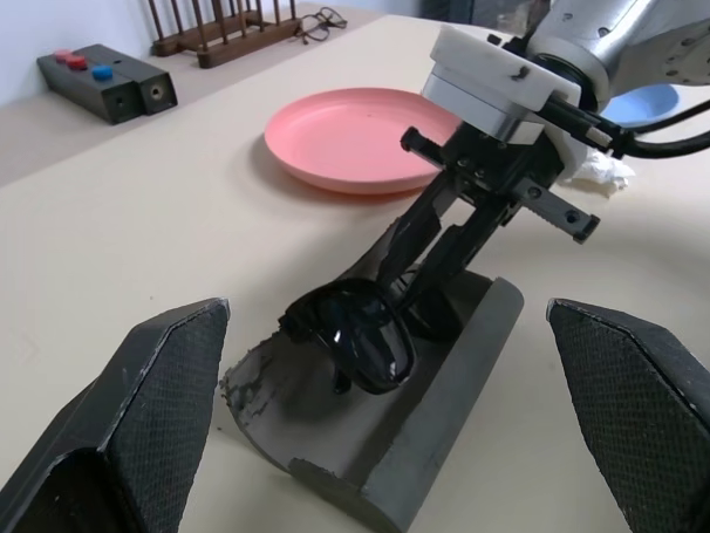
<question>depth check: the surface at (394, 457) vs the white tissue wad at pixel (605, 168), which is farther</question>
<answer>white tissue wad at pixel (605, 168)</answer>
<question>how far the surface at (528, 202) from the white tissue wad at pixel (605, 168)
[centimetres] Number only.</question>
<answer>22.1</answer>
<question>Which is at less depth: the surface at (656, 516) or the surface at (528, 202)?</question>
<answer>surface at (656, 516)</answer>
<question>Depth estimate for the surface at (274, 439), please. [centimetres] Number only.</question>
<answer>22.3</answer>
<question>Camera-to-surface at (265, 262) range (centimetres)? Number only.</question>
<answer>32.2</answer>
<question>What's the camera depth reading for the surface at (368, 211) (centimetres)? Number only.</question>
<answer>36.6</answer>
